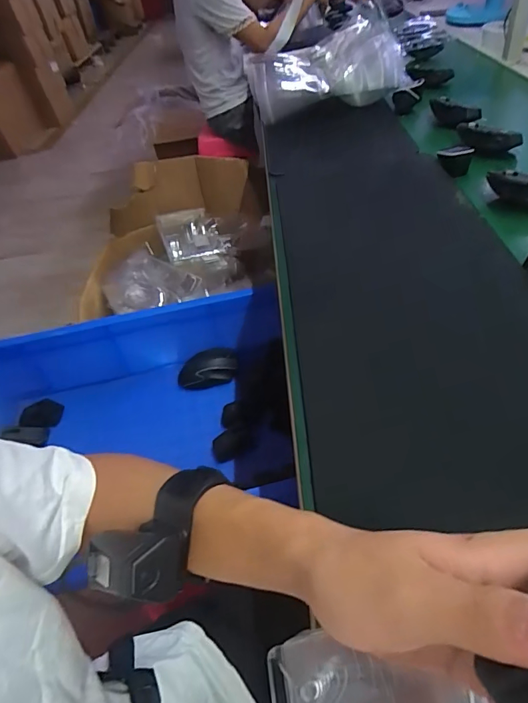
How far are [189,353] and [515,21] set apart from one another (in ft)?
3.706

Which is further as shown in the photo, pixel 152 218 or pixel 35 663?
pixel 152 218

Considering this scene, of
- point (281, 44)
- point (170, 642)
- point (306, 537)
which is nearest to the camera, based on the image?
point (306, 537)

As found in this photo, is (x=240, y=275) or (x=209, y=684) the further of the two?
(x=240, y=275)

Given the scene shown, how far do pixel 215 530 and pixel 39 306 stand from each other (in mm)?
1873

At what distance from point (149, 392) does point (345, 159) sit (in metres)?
0.574

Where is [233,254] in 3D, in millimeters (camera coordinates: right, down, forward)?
(-78, -263, 1117)

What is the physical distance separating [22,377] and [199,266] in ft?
1.653

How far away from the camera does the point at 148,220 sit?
122.7cm

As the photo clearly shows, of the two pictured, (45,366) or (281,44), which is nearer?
(45,366)

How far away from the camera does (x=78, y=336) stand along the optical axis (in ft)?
2.557

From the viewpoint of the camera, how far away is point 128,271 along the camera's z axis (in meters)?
1.121

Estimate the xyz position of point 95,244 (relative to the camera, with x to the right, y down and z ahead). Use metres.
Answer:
(-0.853, -0.557, 2.204)

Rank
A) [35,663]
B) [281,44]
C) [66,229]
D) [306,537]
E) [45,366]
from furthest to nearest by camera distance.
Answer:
1. [66,229]
2. [281,44]
3. [45,366]
4. [35,663]
5. [306,537]

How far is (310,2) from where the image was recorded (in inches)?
44.98

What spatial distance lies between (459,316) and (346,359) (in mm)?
195

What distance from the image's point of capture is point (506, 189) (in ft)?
1.915

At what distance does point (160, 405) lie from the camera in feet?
2.718

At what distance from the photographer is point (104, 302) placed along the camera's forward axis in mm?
1130

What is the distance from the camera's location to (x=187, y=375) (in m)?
0.796

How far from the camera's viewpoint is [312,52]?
98.7 centimetres

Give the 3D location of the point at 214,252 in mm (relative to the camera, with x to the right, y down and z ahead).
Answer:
(-133, -275, 1148)

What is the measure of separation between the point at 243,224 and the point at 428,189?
59.0 centimetres
